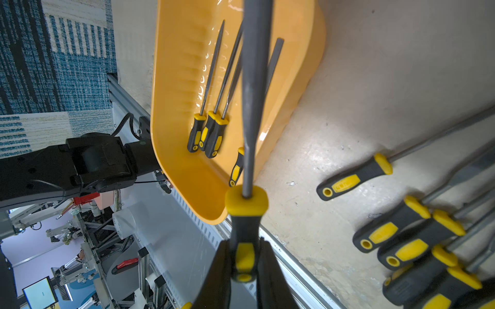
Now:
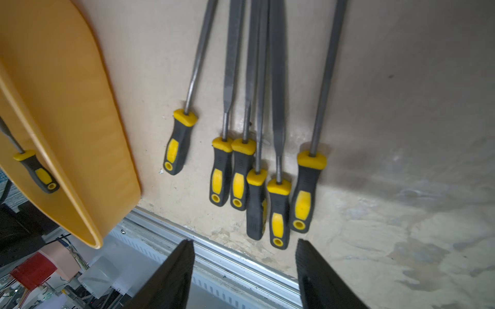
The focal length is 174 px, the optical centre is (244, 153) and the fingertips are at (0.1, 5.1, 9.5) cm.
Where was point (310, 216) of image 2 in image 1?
out of view
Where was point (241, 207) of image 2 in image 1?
[394, 267]
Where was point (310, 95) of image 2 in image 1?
out of view
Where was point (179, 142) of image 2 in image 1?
[360, 180]
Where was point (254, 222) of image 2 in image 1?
[410, 291]
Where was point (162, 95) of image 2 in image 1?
[359, 130]
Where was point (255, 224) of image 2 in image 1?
[409, 293]
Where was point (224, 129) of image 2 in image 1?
[433, 195]
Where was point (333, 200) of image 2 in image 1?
out of view
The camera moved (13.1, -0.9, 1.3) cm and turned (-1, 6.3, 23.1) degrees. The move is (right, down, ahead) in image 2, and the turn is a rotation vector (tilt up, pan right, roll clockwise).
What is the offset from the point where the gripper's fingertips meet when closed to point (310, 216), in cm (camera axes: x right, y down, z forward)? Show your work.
In image 1: out of view, so can't triangulate
Depth ≈ 11.8 cm
Right of the camera ≈ 4.5 cm
Down from the camera ≈ 4.0 cm
Offset = (right, down, depth) − fingertips = (4.5, 4.0, 11.8) − (0.1, 5.1, 9.5) = (4.4, -1.1, 2.3) cm
Between the fingers? no
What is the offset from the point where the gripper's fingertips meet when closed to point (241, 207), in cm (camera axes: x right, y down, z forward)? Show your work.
In image 1: (394, 267)
Lens distortion: small
Without the rotation = (394, 267) rotated by (1, -6.3, -23.1) degrees = (391, 195)
Disparity in x = 391 − 241 = 150 px
Pixels from centre = 391 − 244 = 147 px
Depth = (focal length × move right − pixels from centre × move ahead) ÷ disparity = (174 × 13.1 − 147 × 1.3) ÷ 150 = (2279.4 − 191.1) ÷ 150 = 2088.3 ÷ 150 = 13.9 cm
Right of the camera ≈ -0.3 cm
Down from the camera ≈ 4.1 cm
Offset = (right, down, depth) − fingertips = (-0.3, 4.1, 13.9) − (0.1, 5.1, 9.5) = (-0.4, -1.0, 4.4) cm
Between the fingers? no
